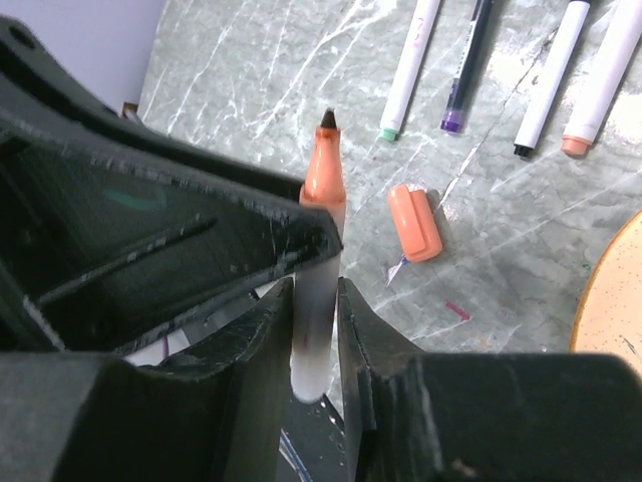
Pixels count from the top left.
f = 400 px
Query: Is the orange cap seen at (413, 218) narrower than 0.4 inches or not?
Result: No
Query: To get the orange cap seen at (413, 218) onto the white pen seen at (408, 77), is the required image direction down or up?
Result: Up
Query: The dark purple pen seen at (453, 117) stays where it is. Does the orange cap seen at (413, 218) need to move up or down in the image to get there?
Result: Up
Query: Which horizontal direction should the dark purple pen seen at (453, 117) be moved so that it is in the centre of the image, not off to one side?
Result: Left
